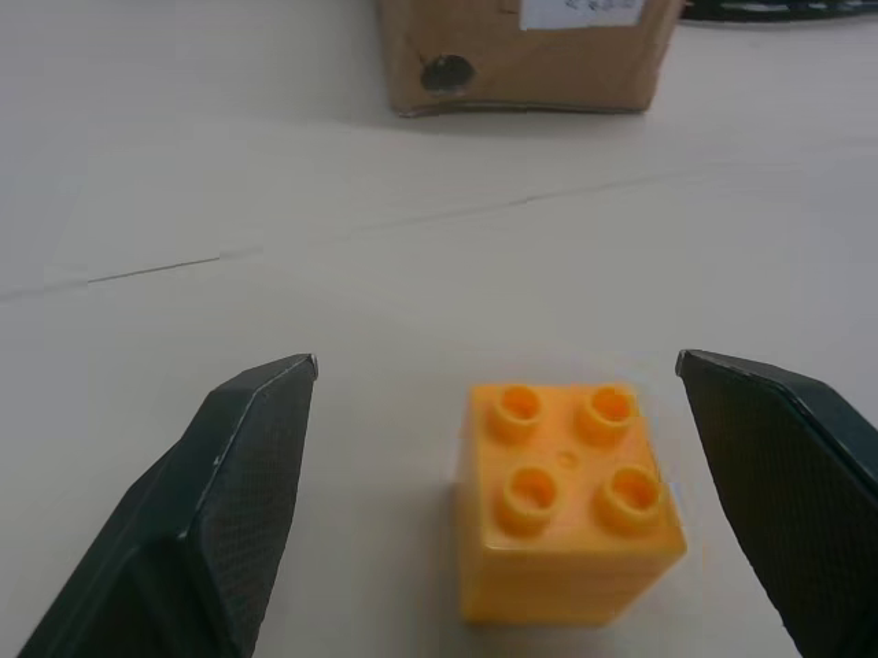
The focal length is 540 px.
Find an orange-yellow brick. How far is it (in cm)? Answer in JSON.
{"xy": [564, 496], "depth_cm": 8.9}
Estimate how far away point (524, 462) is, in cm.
9.0
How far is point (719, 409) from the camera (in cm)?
8.5
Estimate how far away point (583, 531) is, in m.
0.086
